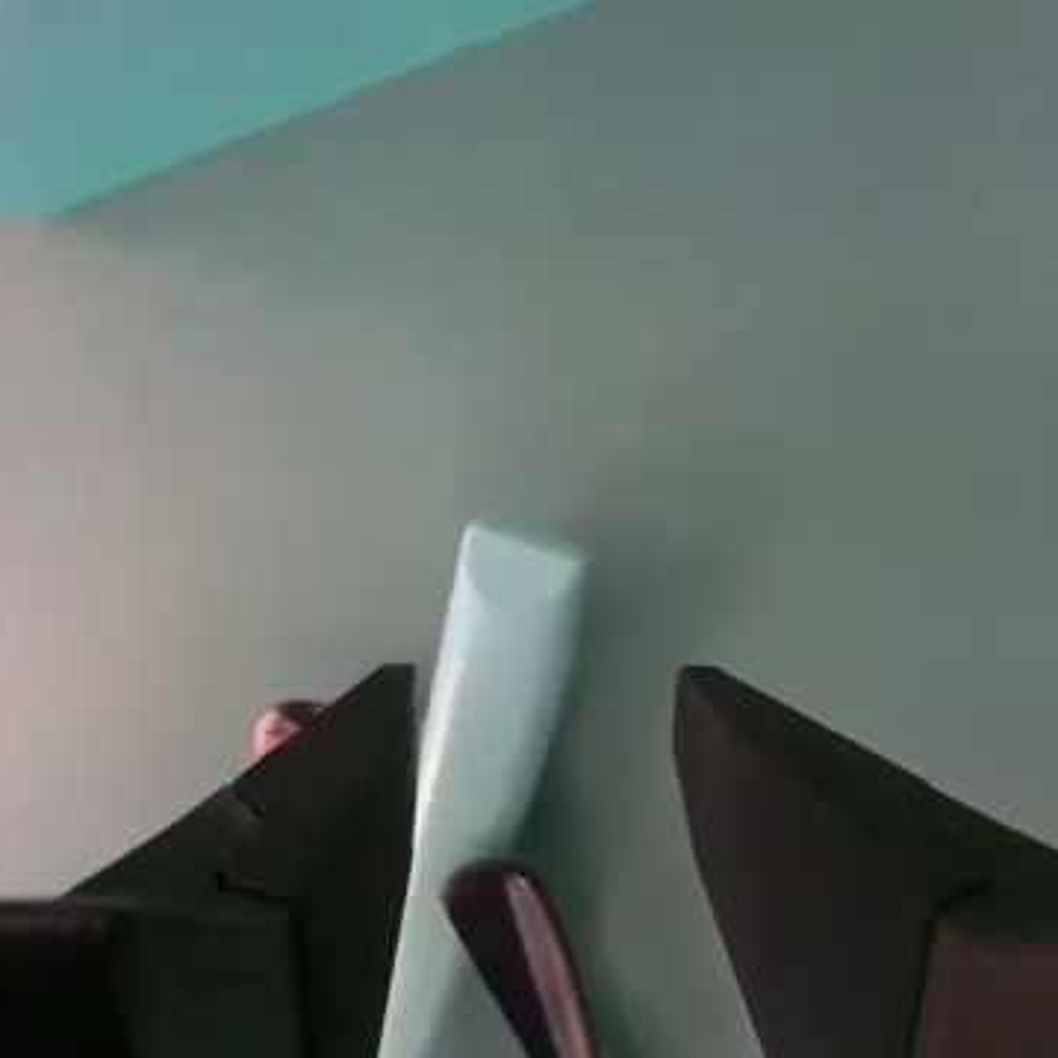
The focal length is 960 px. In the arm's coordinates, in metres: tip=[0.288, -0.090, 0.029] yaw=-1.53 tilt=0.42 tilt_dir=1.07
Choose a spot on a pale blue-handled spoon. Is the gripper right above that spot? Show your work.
Pale blue-handled spoon: pixel (493, 708)
Spot straight below the gripper: (621, 630)
Error right in the image ≈ -0.017 m
Error up in the image ≈ -0.011 m
Image right, in the arm's axes = (cos(yaw), sin(yaw)) = (cos(-1.53), sin(-1.53)) = (0.041, -0.999)
Image up, in the arm's axes = (-sin(yaw), cos(yaw)) = (0.999, 0.041)
Move = error right * image right + error up * image up = -0.017 * (0.041, -0.999) + (-0.011) * (0.999, 0.041) = (-0.012, 0.017) m
Goal = tip + move = (0.288, -0.090) + (-0.012, 0.017) = (0.276, -0.073) m
Distance to move = sqrt((-0.012)^2 + 0.017^2) = 0.021 m
Lined up (within 0.02 m)? 0.021 >= 0.02, so no
